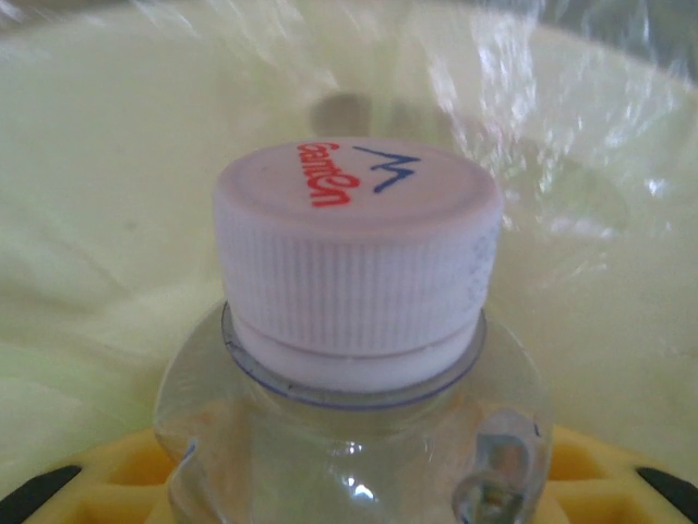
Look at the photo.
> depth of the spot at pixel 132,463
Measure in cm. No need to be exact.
About 7cm
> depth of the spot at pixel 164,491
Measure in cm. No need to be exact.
About 6cm
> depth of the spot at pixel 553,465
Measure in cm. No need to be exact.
About 7cm
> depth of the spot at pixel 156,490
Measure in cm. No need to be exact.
About 6cm
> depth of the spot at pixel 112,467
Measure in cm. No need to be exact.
About 6cm
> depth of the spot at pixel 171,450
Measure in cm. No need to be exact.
About 7cm
